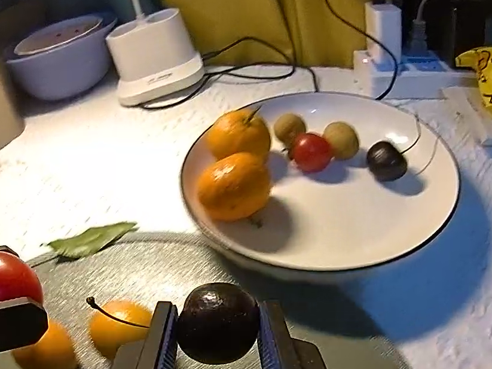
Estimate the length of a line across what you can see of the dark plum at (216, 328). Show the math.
Real span ≈ 2.8 cm
Opposite edges: (202, 363), (235, 284)
Apparent span = √((235 - 202)² + (363 - 284)²) = 86 px
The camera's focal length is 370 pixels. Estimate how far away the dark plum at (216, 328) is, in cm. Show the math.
Distance from the camera = focal length × real span / apparent span = 370 × 2.8 / 86 = 12.0 cm
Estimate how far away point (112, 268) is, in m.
0.22
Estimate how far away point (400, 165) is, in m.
0.21
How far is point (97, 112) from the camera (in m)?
0.39
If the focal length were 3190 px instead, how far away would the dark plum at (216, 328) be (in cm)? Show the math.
Distance from the camera = focal length × real span / apparent span = 3190 × 2.8 / 86 = 103.9 cm
